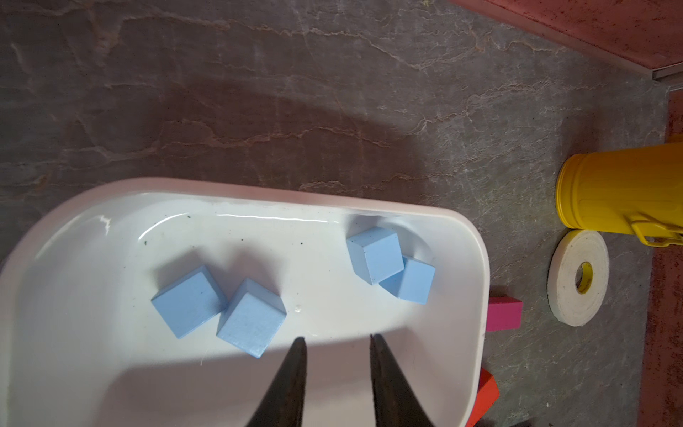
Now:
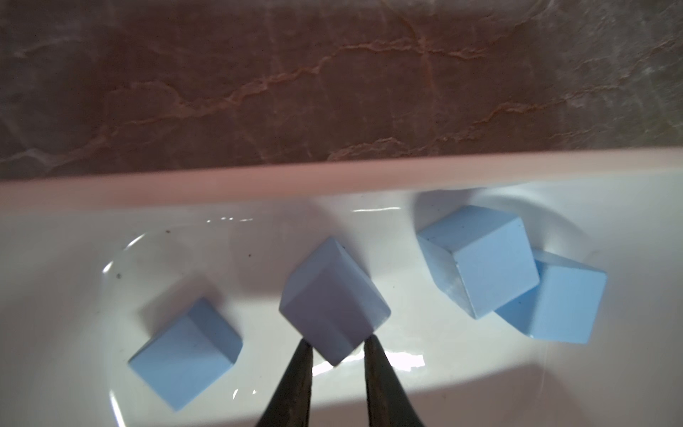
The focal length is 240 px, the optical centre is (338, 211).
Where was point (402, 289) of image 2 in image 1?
[334, 272]
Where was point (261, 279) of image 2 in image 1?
[247, 256]
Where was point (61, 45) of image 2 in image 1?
[139, 86]
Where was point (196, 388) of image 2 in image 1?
[196, 322]
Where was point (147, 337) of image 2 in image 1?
[156, 289]
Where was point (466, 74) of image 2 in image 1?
[380, 154]
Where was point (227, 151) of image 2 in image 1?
[238, 171]
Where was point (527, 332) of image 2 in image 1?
[397, 296]
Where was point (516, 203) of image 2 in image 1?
[400, 228]
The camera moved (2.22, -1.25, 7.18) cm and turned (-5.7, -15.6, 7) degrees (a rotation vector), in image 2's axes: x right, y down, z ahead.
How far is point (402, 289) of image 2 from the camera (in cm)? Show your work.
In image 1: (334, 272)
Lens distortion: small
With the camera's turn undone = (334, 272) rotated by (5.7, 15.6, -7) degrees = (406, 245)
Parallax in y = 245 - 289 = -44 px
Pixels from centre = 245 - 211 = 34 px
Depth = (focal length * move down - pixels from centre * move ahead) / parallax = (240 * (-1.25) - 34 * 7.18) / (-44) = (-300 - 244.12) / (-44) = -544.12 / (-44) = 12.4 cm
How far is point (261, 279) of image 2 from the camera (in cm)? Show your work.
In image 1: (247, 256)
Lens distortion: small
With the camera's turn undone = (247, 256) rotated by (5.7, 15.6, -7) degrees = (321, 236)
Parallax in x = 321 - 261 = 60 px
Pixels from centre = 321 - 338 = -17 px
Depth = (focal length * move right - pixels from centre * move ahead) / parallax = (240 * 2.22 - (-17) * 7.18) / 60 = (532.8 - (-122.06)) / 60 = 654.86 / 60 = 10.9 cm
